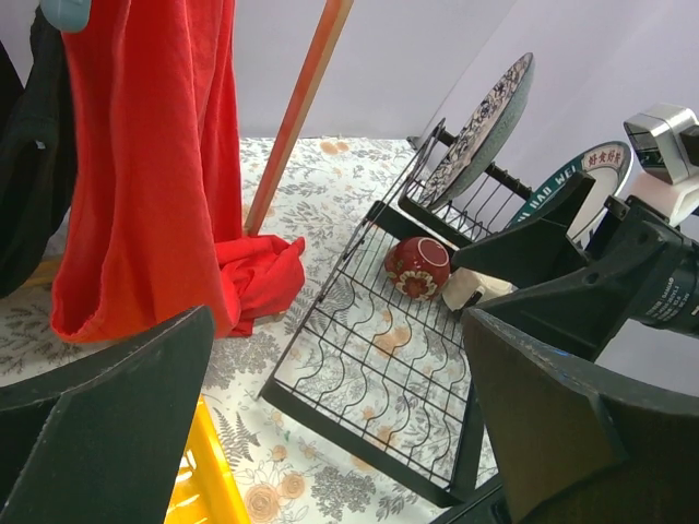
<question>What distance separates pixel 217,492 from the small red bowl near 417,265? I need it in centimeters.</question>
<answer>42.9 cm</answer>
<question>What distance separates pixel 224,22 from pixel 447,166? I need it in centimeters.</question>
<answer>34.8 cm</answer>
<question>What distance separates pixel 474,326 from pixel 47,453? I need it in centimeters.</question>
<answer>11.6 cm</answer>
<question>What distance separates pixel 89,394 from pixel 619,55? I need it in centimeters.</question>
<answer>90.8 cm</answer>
<question>From the camera, how far is the small red bowl near 417,265? I need it in centimeters.</question>
<answer>69.1 cm</answer>
